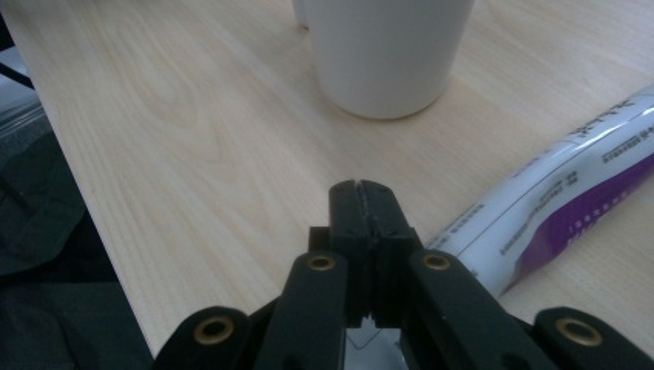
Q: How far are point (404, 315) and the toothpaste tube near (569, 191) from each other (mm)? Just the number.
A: 87
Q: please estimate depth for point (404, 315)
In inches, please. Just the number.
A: 2.9
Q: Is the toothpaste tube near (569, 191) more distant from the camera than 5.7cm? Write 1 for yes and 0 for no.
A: 1
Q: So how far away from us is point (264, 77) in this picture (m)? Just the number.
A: 0.196
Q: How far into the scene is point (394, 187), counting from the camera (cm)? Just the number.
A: 15.3
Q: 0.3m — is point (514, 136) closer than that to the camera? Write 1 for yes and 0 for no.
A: 1
